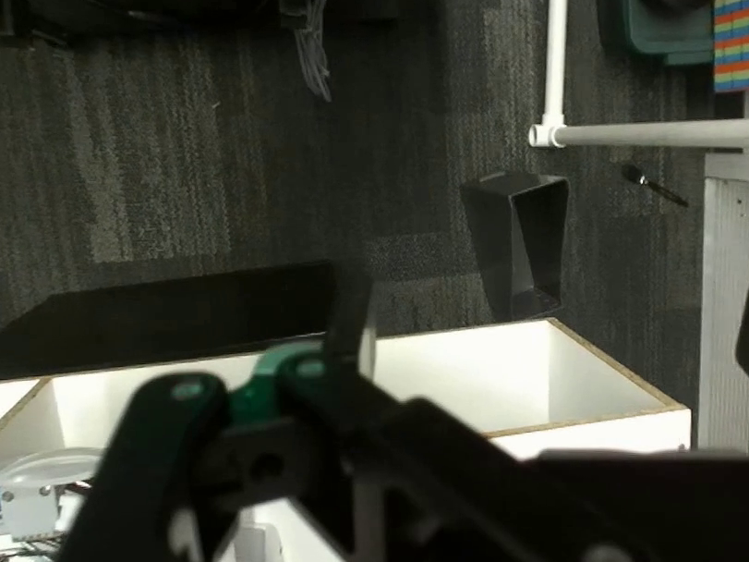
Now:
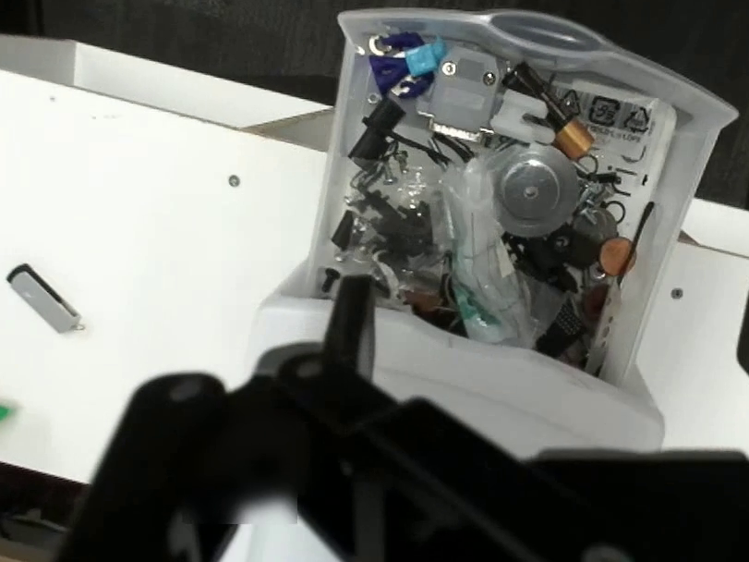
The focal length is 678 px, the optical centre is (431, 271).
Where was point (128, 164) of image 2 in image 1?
out of view
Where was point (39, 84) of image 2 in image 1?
out of view
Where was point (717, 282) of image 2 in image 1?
hidden
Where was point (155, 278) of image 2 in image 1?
out of view
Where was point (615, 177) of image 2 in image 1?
hidden
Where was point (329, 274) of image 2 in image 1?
out of view
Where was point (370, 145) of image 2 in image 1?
out of view
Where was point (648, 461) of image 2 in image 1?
on the gripper
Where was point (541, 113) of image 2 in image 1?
hidden
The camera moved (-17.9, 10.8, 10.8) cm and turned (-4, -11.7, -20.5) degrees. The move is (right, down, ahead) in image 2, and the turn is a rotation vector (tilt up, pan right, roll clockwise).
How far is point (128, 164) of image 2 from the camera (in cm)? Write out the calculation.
Match in image 1: out of view, so can't triangulate
Depth by eye ≈ 44.7 cm
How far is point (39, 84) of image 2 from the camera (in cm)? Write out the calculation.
Match in image 1: out of view, so can't triangulate
Depth by eye ≈ 43.9 cm
